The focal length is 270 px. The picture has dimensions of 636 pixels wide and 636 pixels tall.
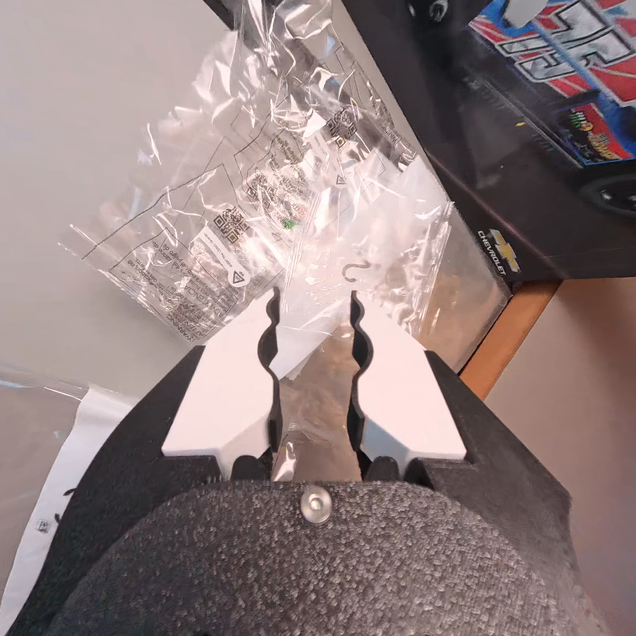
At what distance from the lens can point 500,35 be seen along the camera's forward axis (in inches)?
5.34

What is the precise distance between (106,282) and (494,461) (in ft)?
0.676

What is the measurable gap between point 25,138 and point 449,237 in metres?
0.282

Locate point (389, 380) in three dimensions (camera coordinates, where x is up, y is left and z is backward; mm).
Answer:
(-19, -22, -81)

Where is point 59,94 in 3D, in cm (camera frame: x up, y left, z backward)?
(12.6, 14.5, -15.0)

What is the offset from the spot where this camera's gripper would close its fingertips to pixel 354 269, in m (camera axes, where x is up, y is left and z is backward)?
(0.017, -0.024, -0.022)

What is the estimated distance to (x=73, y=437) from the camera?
14.9 cm

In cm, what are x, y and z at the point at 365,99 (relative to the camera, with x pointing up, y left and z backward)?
(13.6, -2.9, -16.5)

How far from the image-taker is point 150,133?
15.8 centimetres

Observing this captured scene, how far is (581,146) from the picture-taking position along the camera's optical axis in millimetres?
140

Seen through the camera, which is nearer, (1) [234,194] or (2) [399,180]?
(1) [234,194]

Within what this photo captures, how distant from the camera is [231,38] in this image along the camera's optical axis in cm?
14.5

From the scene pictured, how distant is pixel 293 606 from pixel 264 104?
0.208 meters

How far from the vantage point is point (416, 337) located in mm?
207

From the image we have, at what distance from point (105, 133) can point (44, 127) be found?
0.095ft

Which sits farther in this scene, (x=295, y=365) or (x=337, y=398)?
(x=337, y=398)

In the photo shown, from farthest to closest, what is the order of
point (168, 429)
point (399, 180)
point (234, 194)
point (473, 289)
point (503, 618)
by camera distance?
point (473, 289) > point (399, 180) > point (234, 194) > point (168, 429) > point (503, 618)

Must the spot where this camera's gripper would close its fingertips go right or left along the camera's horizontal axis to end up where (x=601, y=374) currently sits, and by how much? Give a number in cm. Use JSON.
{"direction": "right", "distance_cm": 25.8}

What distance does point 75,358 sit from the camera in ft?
0.533

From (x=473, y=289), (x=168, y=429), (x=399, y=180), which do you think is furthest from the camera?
(x=473, y=289)

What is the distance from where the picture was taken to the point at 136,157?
163mm

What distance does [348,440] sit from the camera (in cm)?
19.3

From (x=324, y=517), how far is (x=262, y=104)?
0.198 m

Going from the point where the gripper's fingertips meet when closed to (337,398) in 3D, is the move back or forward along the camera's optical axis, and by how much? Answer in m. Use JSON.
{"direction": "forward", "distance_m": 0.043}

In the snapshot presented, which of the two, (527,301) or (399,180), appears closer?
(399,180)

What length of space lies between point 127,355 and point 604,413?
403 millimetres

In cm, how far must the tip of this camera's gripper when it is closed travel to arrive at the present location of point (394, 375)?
8.1
